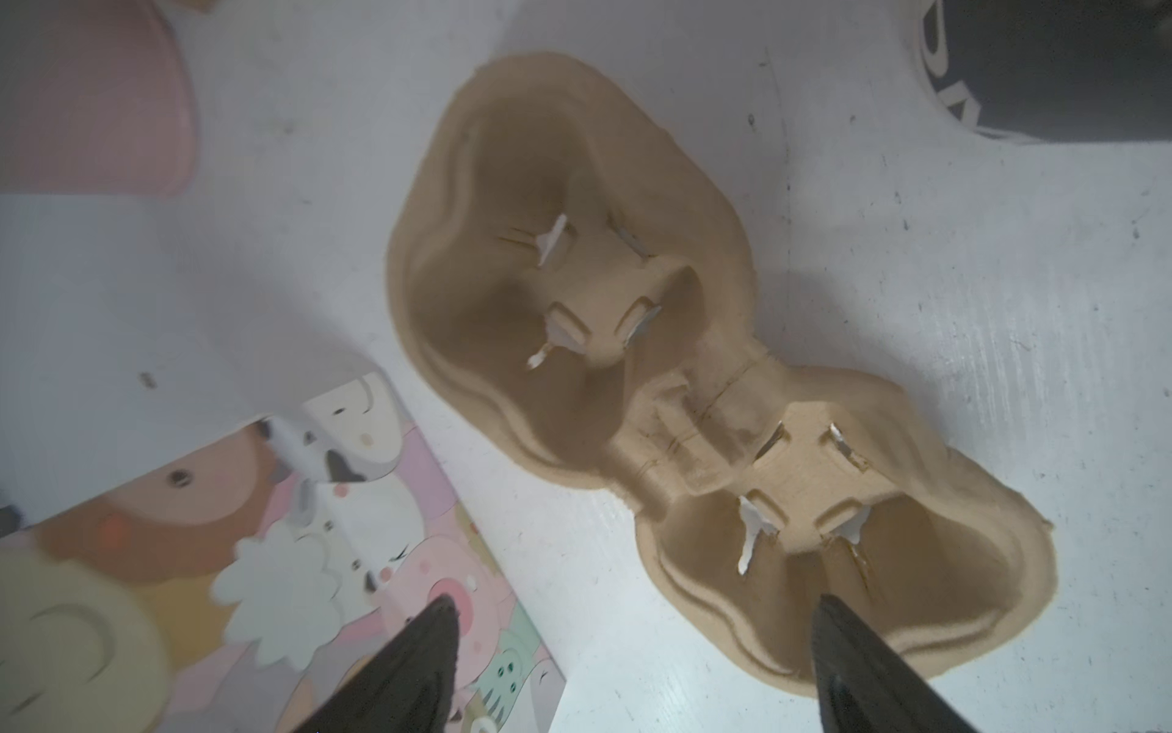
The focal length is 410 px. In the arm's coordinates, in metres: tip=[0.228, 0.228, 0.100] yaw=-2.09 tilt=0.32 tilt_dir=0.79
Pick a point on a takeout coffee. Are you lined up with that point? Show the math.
Takeout coffee: pixel (1066, 62)
Spot straight below the gripper: (661, 484)
Error right in the picture ≈ 0.066 m
Error up in the picture ≈ 0.102 m
Picture right, in the arm's axes = (cos(yaw), sin(yaw)) = (cos(-2.09), sin(-2.09)) = (-0.496, -0.868)
Picture up, in the arm's axes = (-sin(yaw), cos(yaw)) = (0.868, -0.496)
Move = error right * picture right + error up * picture up = 0.066 * (-0.496, -0.868) + 0.102 * (0.868, -0.496) = (0.056, -0.108) m
New position = tip + move = (0.228, 0.228) + (0.056, -0.108) = (0.284, 0.120) m
Length of the move = sqrt(0.056^2 + (-0.108)^2) = 0.122 m
Lined up (within 0.02 m)? 0.122 >= 0.02, so no
